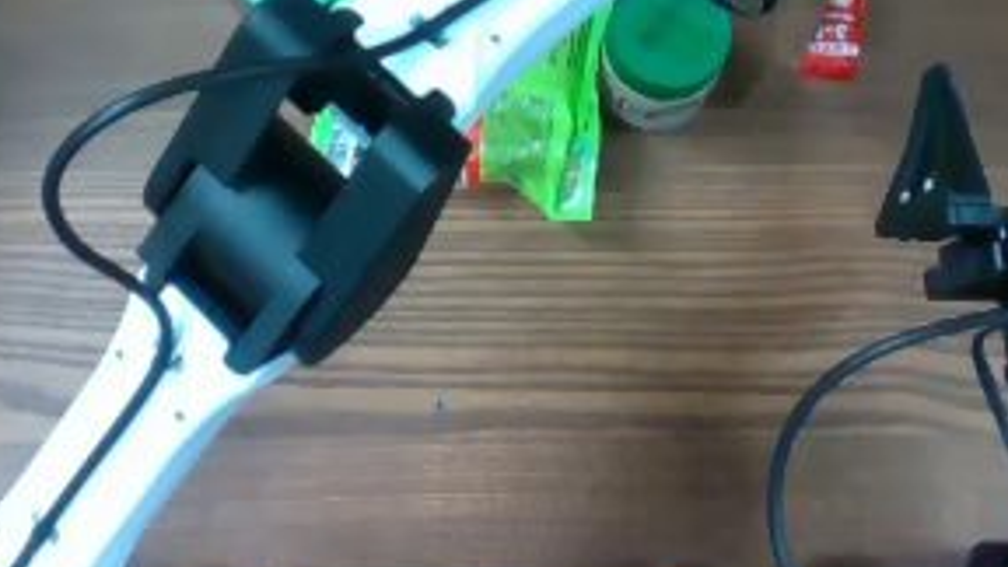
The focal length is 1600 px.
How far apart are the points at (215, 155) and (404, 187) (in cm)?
7.9
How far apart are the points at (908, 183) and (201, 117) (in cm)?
34.0
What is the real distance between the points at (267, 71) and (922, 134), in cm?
33.4
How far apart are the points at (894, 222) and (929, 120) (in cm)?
5.1
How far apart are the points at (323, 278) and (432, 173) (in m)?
0.062
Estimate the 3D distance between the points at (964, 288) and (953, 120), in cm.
7.5
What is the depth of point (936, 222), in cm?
67.9
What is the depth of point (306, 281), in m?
0.572
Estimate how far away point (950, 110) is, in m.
0.706
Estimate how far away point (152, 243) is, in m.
0.596
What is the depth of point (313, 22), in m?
0.552
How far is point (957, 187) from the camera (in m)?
0.676
